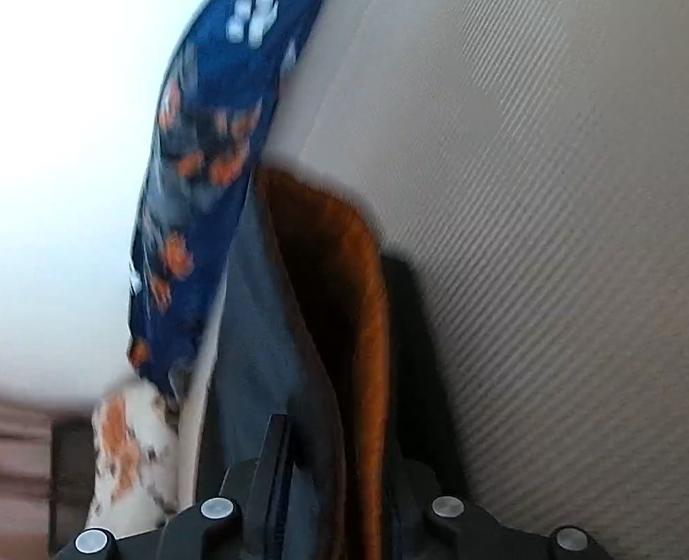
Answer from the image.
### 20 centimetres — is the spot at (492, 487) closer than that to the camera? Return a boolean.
true

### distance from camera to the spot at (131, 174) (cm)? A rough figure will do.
That's 66 centimetres.

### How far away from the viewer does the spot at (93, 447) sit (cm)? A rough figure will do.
It's roughly 107 centimetres from the lens.

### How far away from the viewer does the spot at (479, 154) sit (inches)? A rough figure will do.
Its depth is about 5 inches.

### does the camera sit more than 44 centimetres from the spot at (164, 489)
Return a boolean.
true

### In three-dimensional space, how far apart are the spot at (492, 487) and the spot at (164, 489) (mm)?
Close to 906 millimetres.

